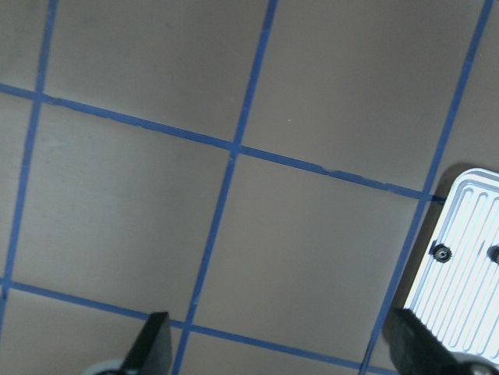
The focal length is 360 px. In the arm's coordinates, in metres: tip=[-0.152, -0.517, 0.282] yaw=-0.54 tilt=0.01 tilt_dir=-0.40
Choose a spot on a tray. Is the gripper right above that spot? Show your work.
Tray: pixel (468, 219)
Spot straight below the gripper: (258, 209)
Gap right in the picture ≈ 0.259 m
Gap up in the picture ≈ -0.020 m
Picture right, in the arm's axes = (cos(yaw), sin(yaw)) = (cos(-0.54), sin(-0.54)) = (0.858, -0.514)
Picture up, in the arm's axes = (-sin(yaw), cos(yaw)) = (0.514, 0.858)
Move = gap right × picture right + gap up × picture up = 0.259 × (0.858, -0.514) + (-0.020) × (0.514, 0.858) = (0.212, -0.150) m
Goal = tip + move = (-0.152, -0.517) + (0.212, -0.150) = (0.060, -0.667) m
Length of the move = √(0.212² + (-0.150)²) = 0.260 m
Lined up (within 0.02 m)? 0.260 ≥ 0.02, so no
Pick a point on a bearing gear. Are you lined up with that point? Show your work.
Bearing gear: pixel (441, 251)
Spot straight below the gripper: (258, 209)
Gap right in the picture ≈ 0.224 m
Gap up in the picture ≈ -0.058 m
Picture right, in the arm's axes = (cos(yaw), sin(yaw)) = (cos(-0.54), sin(-0.54)) = (0.858, -0.514)
Picture up, in the arm's axes = (-sin(yaw), cos(yaw)) = (0.514, 0.858)
Move = gap right × picture right + gap up × picture up = 0.224 × (0.858, -0.514) + (-0.058) × (0.514, 0.858) = (0.162, -0.165) m
Goal = tip + move = (-0.152, -0.517) + (0.162, -0.165) = (0.010, -0.682) m
Length of the move = √(0.162² + (-0.165)²) = 0.231 m
Lined up (within 0.02 m)? 0.231 ≥ 0.02, so no
